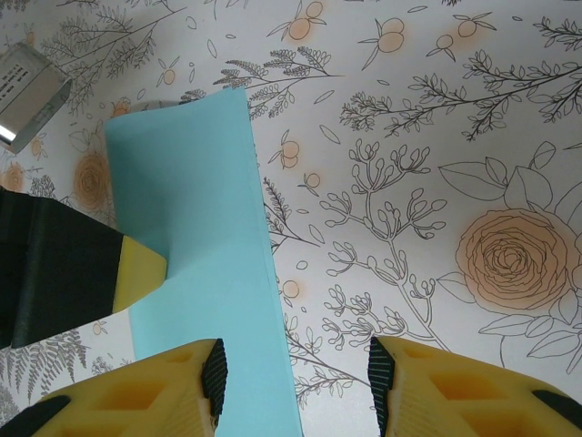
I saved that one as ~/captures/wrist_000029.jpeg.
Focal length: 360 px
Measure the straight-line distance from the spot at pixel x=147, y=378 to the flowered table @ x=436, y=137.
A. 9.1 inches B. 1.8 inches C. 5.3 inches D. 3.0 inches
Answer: C
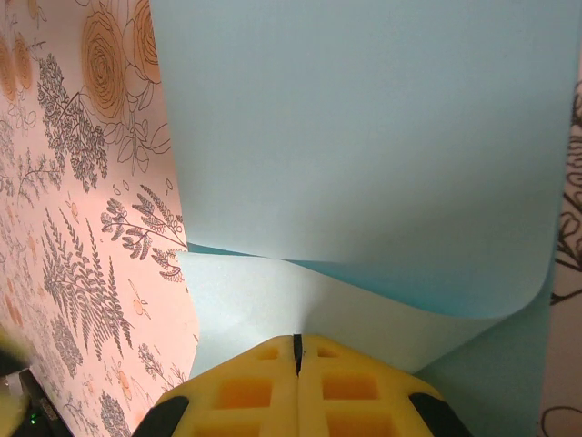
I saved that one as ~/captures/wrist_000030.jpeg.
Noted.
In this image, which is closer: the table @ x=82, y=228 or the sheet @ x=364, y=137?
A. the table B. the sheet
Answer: B
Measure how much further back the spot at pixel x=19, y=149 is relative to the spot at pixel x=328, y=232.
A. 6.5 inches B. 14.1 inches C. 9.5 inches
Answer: A
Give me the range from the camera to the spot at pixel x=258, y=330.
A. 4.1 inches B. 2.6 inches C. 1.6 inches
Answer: A
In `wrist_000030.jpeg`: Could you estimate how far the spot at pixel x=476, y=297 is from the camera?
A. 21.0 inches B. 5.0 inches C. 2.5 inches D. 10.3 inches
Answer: C
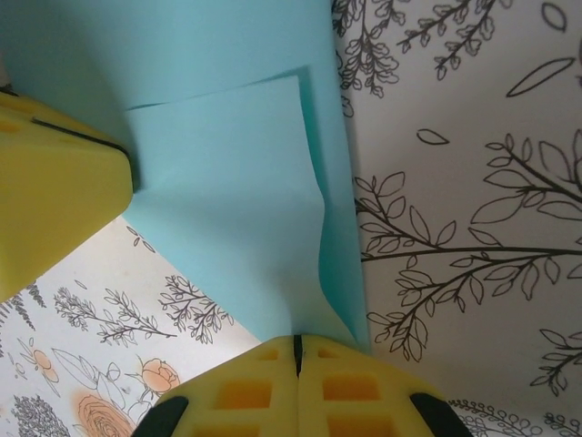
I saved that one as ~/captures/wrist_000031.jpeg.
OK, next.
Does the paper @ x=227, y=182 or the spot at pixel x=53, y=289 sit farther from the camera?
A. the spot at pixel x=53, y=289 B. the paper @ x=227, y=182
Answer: A
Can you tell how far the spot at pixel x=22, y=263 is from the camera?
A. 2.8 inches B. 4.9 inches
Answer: A
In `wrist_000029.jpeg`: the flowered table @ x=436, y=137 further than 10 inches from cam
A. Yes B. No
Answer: B
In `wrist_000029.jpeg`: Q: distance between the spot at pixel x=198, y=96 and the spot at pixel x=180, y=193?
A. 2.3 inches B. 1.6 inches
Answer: A
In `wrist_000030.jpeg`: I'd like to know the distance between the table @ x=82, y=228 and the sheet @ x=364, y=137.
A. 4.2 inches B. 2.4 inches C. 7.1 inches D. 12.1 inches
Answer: C
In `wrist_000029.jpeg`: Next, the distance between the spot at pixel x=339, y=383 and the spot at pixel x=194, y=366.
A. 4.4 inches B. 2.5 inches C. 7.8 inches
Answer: A
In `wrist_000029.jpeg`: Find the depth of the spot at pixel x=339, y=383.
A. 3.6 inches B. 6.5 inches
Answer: B
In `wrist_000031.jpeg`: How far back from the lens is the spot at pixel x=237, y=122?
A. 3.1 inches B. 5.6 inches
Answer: A
